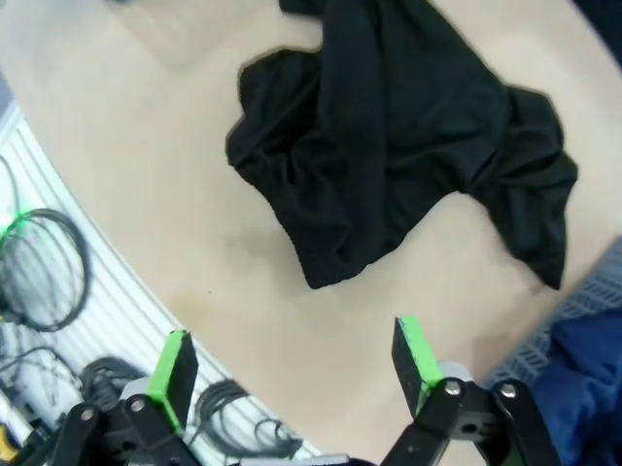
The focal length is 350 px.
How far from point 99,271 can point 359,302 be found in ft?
1.378

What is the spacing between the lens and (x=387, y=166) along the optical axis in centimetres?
28.7

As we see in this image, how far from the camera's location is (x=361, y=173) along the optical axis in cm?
26.6

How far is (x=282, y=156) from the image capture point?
262 mm

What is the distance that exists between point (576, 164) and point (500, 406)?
1.135ft

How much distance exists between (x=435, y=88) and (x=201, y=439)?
2.034 ft

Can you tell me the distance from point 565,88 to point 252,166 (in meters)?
0.342

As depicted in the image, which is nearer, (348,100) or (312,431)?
(348,100)

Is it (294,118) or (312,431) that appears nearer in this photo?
(294,118)

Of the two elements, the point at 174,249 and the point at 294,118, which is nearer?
the point at 294,118

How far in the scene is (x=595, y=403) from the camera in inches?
7.55

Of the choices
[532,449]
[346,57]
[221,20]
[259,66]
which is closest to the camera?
[532,449]

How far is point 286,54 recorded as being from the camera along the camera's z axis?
0.885 ft

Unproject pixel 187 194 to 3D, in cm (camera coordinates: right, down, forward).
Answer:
(-12.1, -4.8, 32.9)

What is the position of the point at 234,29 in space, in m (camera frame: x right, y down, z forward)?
(-0.076, -0.213, 0.301)

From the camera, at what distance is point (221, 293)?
0.342m

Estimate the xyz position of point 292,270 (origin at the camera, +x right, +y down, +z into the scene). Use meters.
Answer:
(-0.018, 0.026, 0.335)

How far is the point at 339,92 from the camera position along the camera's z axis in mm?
252

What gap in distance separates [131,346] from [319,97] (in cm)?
48.7

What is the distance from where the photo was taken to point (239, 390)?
0.505m

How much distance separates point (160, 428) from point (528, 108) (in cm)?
34.2

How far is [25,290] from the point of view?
1.669 ft

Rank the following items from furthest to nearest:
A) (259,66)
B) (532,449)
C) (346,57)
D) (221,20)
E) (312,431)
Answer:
1. (312,431)
2. (221,20)
3. (259,66)
4. (346,57)
5. (532,449)
